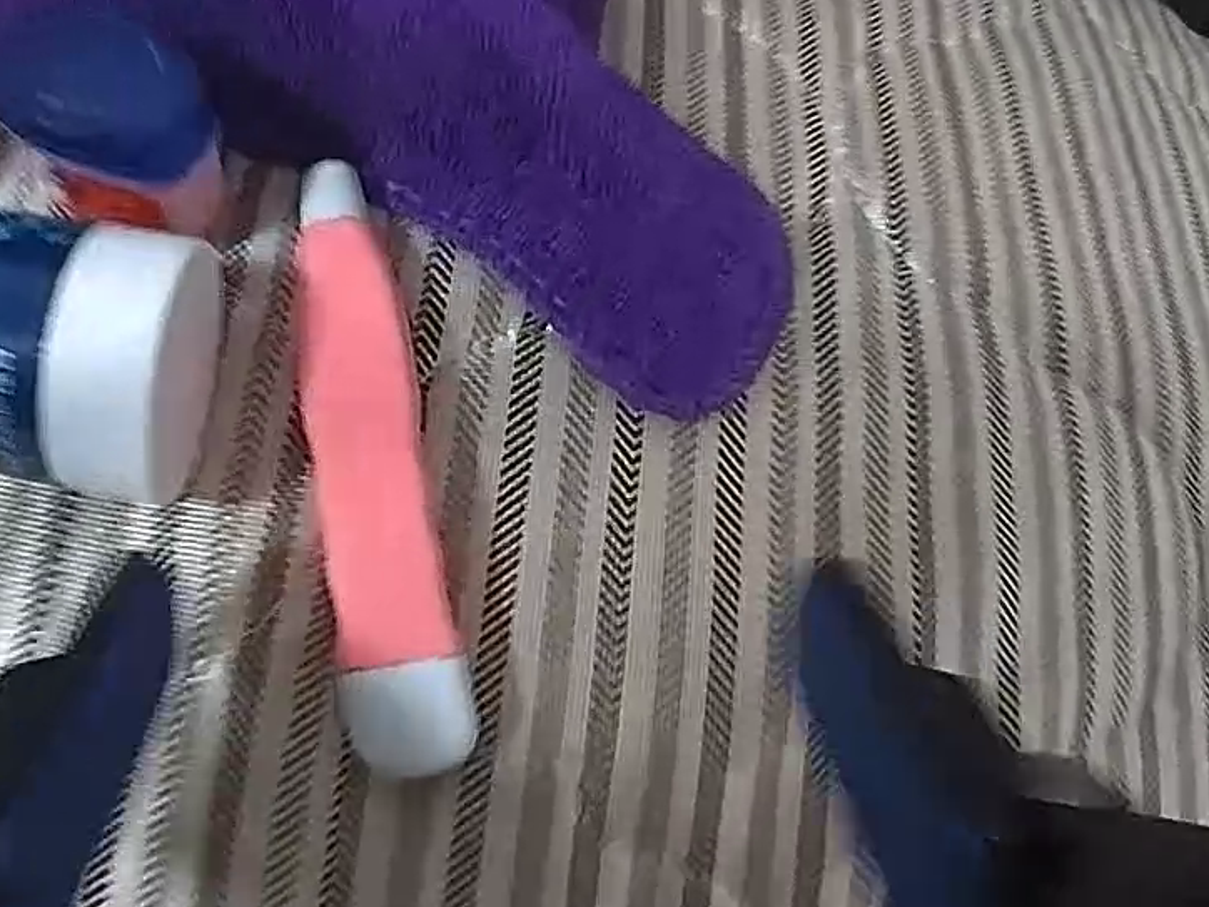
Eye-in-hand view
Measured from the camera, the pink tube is 5.3 inches away.
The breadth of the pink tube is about 0.6 inches.
